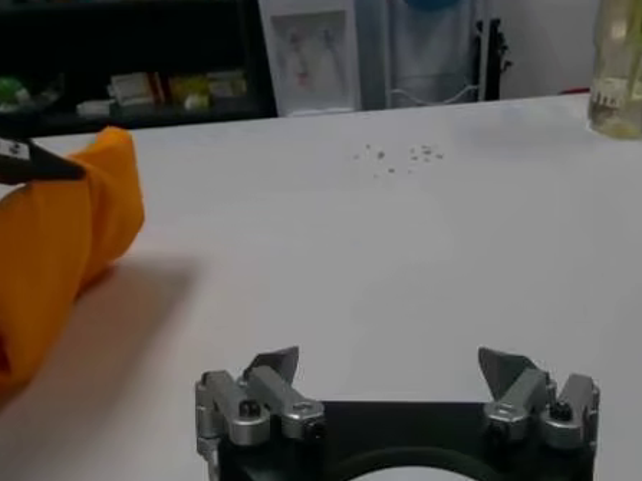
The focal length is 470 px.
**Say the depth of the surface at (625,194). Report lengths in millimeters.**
433

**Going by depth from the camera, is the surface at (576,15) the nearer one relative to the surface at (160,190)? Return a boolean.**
false

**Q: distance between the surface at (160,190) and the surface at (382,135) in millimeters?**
281

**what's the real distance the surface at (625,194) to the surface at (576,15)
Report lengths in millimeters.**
1725

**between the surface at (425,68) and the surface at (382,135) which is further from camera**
surface at (425,68)

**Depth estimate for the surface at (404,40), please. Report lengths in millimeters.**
1880

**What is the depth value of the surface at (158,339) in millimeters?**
354

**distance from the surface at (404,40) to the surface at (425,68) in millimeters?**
143

